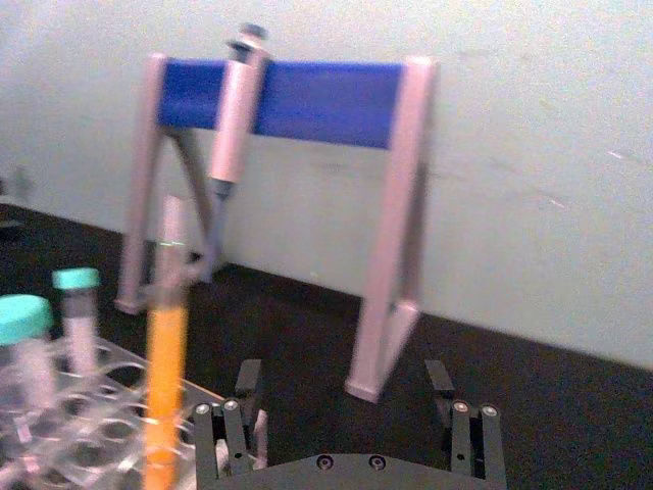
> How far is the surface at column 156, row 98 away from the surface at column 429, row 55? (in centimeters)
27.9 centimeters
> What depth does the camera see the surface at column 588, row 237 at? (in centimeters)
About 38.8 centimeters from the camera.
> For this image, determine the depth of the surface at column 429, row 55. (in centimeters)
Roughly 39.9 centimeters from the viewpoint.
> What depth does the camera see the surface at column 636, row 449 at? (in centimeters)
Its depth is about 30.4 centimeters.
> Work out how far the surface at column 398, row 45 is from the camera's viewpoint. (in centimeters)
Somewhere near 41.0 centimeters.
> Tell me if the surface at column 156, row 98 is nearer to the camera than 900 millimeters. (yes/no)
yes
